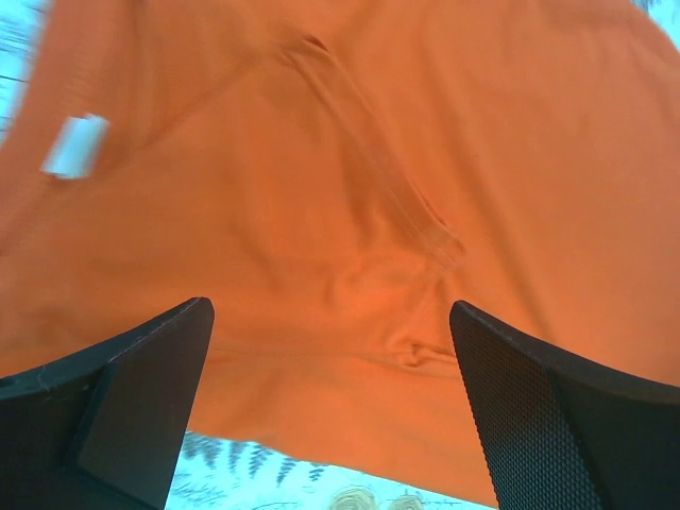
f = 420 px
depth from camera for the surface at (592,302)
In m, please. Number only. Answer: 0.295
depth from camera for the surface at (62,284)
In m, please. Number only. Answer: 0.200
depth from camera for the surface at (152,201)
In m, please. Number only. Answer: 0.205
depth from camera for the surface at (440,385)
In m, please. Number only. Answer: 0.273
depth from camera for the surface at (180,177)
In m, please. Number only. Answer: 0.206
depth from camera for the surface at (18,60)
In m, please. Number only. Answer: 0.180
